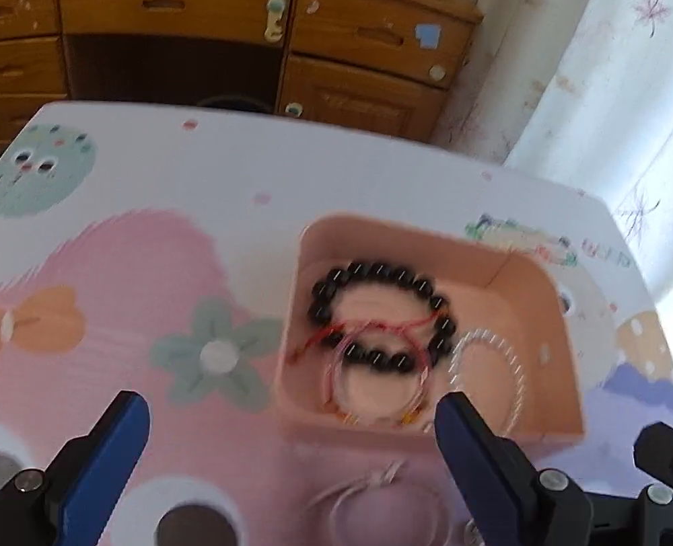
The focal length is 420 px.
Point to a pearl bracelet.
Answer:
(503, 352)

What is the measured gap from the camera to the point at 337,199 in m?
0.328

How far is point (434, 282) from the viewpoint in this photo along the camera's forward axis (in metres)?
0.294

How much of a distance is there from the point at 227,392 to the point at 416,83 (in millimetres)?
749

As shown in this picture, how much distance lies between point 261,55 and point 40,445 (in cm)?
80.7

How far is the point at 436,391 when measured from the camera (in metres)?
0.243

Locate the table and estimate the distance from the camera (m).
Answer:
[49,379], 0.190 m

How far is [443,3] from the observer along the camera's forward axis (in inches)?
24.91

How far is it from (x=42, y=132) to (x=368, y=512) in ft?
1.345

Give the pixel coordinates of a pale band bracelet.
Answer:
(382, 524)

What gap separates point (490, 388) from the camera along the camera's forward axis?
0.254 m

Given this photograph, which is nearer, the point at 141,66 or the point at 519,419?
the point at 519,419

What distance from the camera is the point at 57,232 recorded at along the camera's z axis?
247mm

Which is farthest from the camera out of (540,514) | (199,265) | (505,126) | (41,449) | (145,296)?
(505,126)

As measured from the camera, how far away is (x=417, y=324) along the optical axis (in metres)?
0.267

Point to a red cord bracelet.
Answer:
(372, 335)

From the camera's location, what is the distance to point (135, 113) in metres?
0.341

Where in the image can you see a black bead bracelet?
[375, 275]

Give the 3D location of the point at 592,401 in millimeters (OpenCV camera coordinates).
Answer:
(204, 99, 269)

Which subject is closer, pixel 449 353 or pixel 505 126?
pixel 449 353

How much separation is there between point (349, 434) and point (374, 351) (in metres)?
0.065

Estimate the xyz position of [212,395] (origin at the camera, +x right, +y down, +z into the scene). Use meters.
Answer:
(-0.067, 0.067, 0.213)

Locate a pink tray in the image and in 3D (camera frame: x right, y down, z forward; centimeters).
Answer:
(540, 285), at (14.4, 0.8, 26.6)
